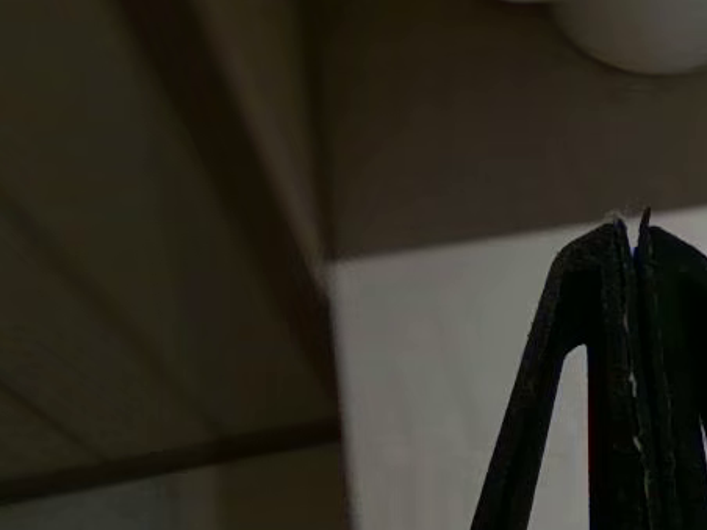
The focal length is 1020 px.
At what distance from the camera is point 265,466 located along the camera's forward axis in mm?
1051

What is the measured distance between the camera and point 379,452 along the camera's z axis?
1.114ft

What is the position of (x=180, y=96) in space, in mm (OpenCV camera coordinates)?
(-39, -39, 253)

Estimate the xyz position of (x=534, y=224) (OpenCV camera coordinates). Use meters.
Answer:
(0.066, -0.015, 0.368)

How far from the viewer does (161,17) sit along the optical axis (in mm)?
230

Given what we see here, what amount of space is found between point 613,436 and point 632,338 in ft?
0.046

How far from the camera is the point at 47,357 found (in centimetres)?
72.6

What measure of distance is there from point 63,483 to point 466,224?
2.459ft

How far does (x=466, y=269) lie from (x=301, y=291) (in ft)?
0.197

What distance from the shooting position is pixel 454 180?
380mm

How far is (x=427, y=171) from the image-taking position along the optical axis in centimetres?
38.4

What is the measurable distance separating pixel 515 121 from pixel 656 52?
5.8cm

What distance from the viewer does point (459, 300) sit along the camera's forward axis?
0.359 meters

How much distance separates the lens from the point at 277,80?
0.324 metres

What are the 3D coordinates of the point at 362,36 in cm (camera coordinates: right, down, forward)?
(0.5, -9.0, 41.4)

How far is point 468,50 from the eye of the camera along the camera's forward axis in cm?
40.4
